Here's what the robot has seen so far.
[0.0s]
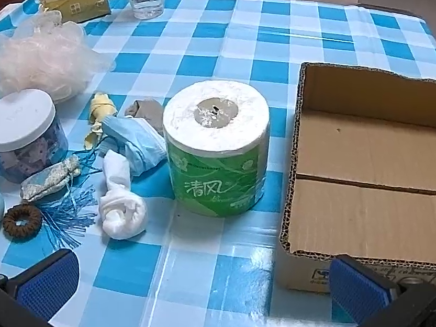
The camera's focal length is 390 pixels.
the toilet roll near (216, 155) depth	320 mm
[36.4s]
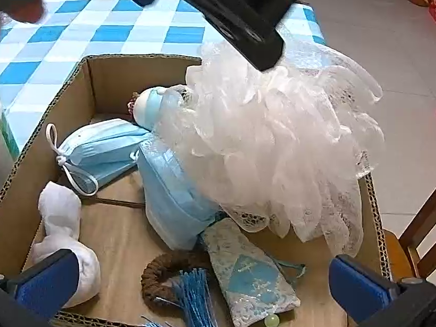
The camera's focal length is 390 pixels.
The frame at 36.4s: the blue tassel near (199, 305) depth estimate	239 mm
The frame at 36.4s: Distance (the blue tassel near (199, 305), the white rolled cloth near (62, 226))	114 mm
